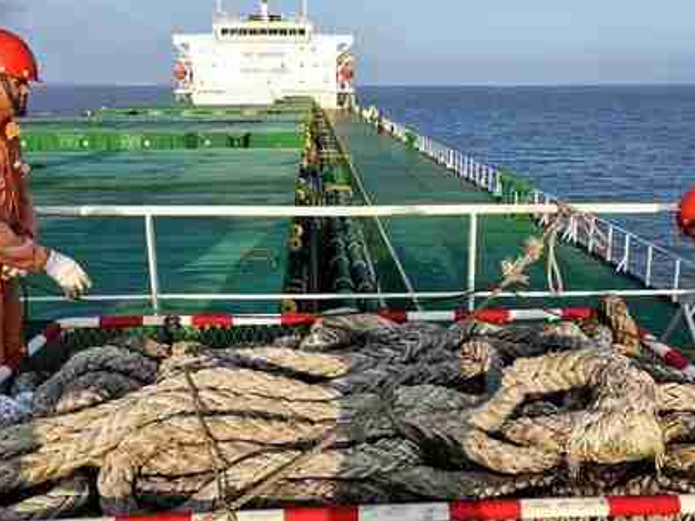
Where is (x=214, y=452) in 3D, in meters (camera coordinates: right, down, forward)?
(-0.44, 0.63, 2.35)

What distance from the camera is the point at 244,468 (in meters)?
2.36

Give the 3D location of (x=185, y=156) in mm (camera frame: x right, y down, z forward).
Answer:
(-3603, -2322, 15950)

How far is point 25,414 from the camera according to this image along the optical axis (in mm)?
2886

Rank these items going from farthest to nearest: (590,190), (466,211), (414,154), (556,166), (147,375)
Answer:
(556,166) → (590,190) → (414,154) → (466,211) → (147,375)

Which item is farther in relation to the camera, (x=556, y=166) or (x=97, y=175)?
(x=556, y=166)

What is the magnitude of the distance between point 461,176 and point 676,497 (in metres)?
21.8

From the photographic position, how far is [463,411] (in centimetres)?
249

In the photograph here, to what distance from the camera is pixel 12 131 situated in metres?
3.80

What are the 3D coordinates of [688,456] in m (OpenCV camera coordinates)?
(1.19, 0.68, 2.43)

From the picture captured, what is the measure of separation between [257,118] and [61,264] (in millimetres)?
24133

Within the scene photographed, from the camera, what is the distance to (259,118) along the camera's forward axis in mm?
26870

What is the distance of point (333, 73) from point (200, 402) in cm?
4259

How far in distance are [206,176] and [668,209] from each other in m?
9.50

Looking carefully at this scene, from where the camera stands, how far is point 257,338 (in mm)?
3980

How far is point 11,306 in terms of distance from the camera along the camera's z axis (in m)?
3.85

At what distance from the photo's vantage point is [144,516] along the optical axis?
80.1 inches

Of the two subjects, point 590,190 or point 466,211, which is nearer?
point 466,211

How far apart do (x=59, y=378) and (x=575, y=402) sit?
83.8 inches

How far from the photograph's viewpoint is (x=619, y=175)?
4258 centimetres

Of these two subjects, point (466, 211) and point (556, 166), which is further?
point (556, 166)

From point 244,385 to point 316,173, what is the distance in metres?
18.1

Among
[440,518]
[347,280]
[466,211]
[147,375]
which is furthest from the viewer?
[347,280]
